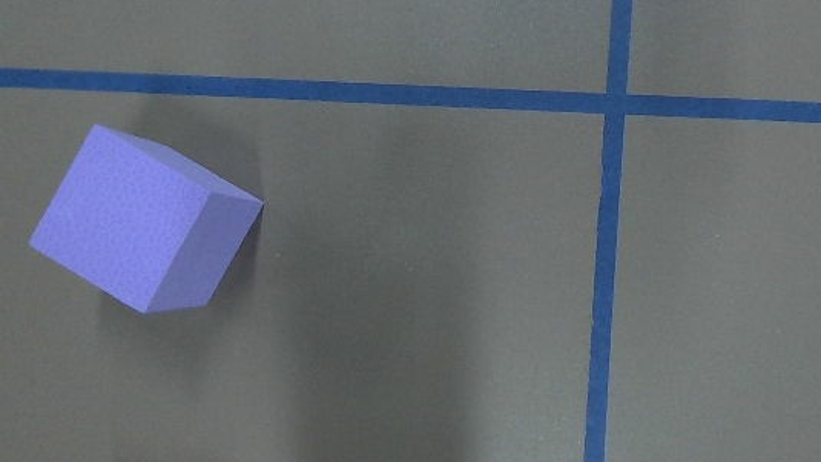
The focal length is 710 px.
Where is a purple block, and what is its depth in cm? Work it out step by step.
Location: (138, 220)
Edges: (64, 178), (224, 269)
Size in the image = √((224 - 64)² + (269 - 178)²) = 184 px
Real size ≈ 8.0 cm
Depth = focal length × real size / size in the image = 710 × 8.0 / 184 = 30.9 cm
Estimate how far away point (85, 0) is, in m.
0.37
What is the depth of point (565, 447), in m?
0.35
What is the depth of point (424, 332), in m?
0.36
